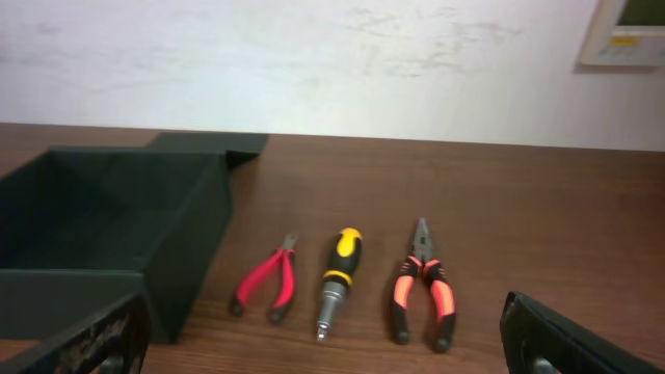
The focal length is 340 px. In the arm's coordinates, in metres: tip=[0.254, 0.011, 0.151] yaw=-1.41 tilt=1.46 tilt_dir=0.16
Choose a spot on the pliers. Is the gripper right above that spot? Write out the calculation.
Pliers: at (419, 263)
Where the gripper would land: below the image
Gap right in the image ≈ 0.086 m
Gap up in the image ≈ 0.175 m
Image right, in the arm's axes = (cos(yaw), sin(yaw)) = (cos(-1.41), sin(-1.41)) = (0.160, -0.987)
Image up, in the arm's axes = (-sin(yaw), cos(yaw)) = (0.987, 0.160)
Move = gap right × image right + gap up × image up = 0.086 × (0.160, -0.987) + 0.175 × (0.987, 0.160) = (0.186, -0.057) m
New position = tip + move = (0.254, 0.011) + (0.186, -0.057) = (0.440, -0.046) m
Length of the move = √(0.186² + (-0.057)²) = 0.195 m
Lined up (within 0.02 m)? 0.195 ≥ 0.02, so no
